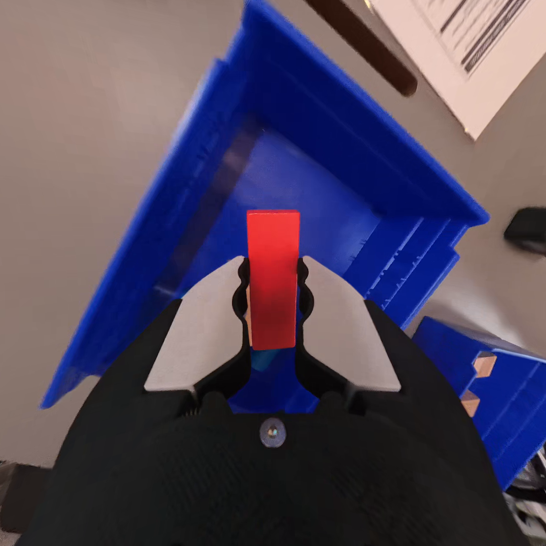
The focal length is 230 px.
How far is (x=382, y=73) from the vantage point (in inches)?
8.91

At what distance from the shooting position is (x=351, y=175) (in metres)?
0.223

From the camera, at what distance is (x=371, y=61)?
221mm

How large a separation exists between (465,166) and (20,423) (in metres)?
0.598

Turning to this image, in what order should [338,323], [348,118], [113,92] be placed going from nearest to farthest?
[338,323] → [348,118] → [113,92]

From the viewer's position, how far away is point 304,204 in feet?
0.807

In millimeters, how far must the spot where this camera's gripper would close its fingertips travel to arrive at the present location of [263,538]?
119

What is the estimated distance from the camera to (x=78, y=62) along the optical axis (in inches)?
7.29

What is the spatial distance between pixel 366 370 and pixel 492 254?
41.2 centimetres

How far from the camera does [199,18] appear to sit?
190 mm

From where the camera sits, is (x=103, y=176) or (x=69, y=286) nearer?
(x=103, y=176)

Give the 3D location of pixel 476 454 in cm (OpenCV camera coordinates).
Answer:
(4.4, 4.0, 5.0)

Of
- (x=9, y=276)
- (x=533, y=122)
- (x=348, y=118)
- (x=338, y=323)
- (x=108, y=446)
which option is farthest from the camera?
(x=533, y=122)

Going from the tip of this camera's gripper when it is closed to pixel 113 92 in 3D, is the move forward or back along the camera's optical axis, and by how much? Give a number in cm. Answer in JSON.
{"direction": "forward", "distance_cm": 5.0}

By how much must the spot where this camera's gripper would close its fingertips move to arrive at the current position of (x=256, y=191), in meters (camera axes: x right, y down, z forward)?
(-0.017, -0.076, 0.090)

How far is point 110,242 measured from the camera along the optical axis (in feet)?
0.745

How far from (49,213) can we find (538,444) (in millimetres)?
693

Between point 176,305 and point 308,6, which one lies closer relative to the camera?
point 176,305

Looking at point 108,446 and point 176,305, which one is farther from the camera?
point 176,305

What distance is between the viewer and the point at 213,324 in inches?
3.24

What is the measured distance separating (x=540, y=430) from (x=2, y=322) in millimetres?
709

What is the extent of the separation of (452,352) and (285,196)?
0.965 feet

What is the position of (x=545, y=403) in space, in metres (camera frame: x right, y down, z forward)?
(0.413, 0.197, 0.347)

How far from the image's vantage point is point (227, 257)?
9.81 inches

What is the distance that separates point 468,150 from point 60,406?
55.7cm

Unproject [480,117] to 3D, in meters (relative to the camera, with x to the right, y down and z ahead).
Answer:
(0.229, -0.171, 0.253)

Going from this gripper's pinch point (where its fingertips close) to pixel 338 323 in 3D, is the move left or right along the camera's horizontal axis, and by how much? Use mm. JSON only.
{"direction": "right", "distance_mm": 23}
